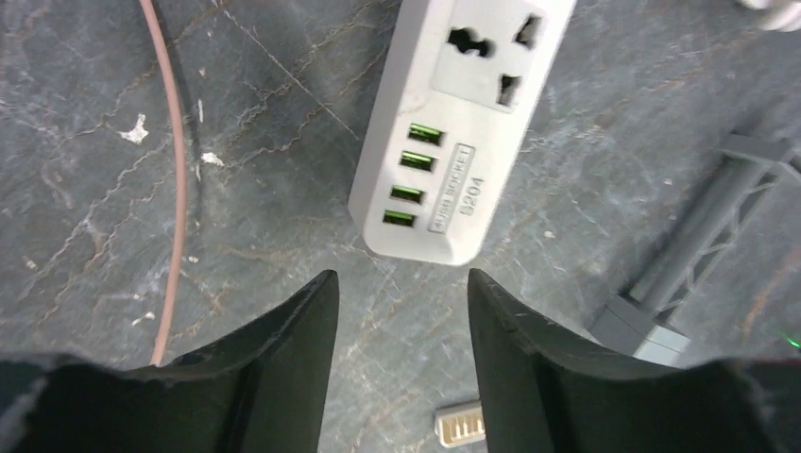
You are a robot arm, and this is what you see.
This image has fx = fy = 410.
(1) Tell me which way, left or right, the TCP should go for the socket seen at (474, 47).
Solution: right
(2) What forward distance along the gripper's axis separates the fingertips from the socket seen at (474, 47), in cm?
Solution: 5 cm
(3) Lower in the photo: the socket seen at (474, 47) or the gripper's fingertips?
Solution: the gripper's fingertips
